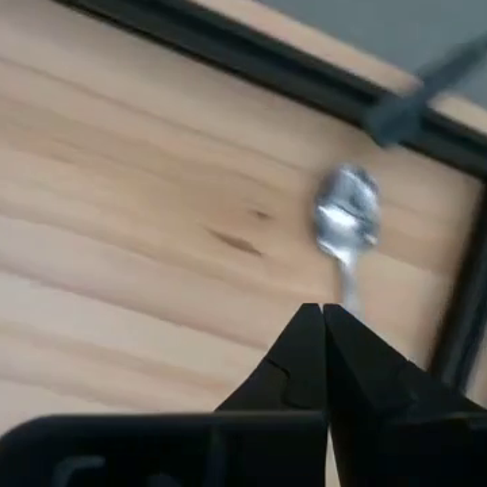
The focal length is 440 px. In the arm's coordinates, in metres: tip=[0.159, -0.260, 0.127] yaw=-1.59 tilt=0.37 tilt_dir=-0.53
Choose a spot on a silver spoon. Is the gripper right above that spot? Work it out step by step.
Silver spoon: pixel (348, 198)
Spot straight below the gripper: (258, 272)
Offset right in the image ~ 0.051 m
Offset up in the image ~ 0.043 m
Image right, in the arm's axes = (cos(yaw), sin(yaw)) = (cos(-1.59), sin(-1.59)) = (-0.019, -1.000)
Image up, in the arm's axes = (-sin(yaw), cos(yaw)) = (1.000, -0.019)
Move = offset right * image right + offset up * image up = 0.051 * (-0.019, -1.000) + 0.043 * (1.000, -0.019) = (0.042, -0.052) m
Target = tip + move = (0.159, -0.260) + (0.042, -0.052) = (0.201, -0.312) m
Length of the move = sqrt(0.042**2 + (-0.052)**2) = 0.067 m
Lined up (within 0.02 m)? 0.067 >= 0.02, so no
